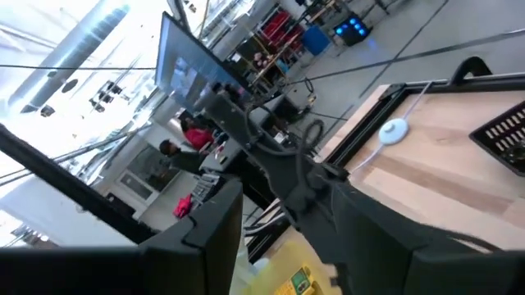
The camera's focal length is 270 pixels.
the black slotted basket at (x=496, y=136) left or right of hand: right
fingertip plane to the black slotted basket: 0.271 m
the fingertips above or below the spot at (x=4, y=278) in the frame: above
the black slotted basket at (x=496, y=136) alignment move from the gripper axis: right by 0.330 m; down by 0.063 m
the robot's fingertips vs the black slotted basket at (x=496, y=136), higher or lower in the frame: lower
